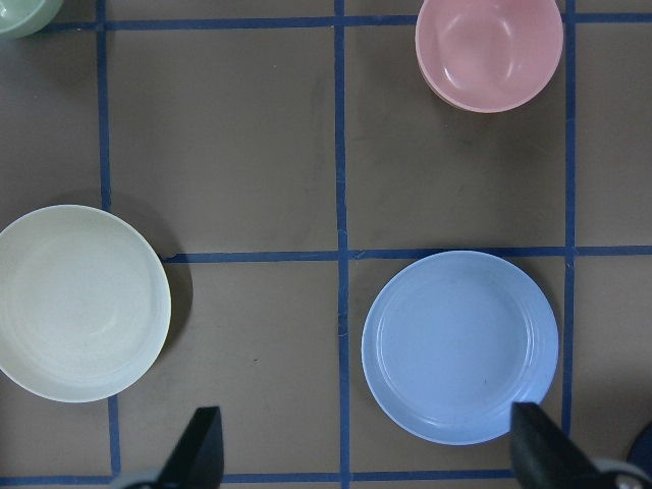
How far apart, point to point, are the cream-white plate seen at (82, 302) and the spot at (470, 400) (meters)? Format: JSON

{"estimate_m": 0.422}

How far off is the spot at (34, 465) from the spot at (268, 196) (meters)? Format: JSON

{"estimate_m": 0.387}

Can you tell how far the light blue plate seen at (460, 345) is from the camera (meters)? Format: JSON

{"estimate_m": 0.498}

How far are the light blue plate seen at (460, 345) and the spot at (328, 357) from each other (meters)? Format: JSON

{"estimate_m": 0.141}

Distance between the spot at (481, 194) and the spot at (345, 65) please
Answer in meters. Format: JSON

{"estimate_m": 0.194}

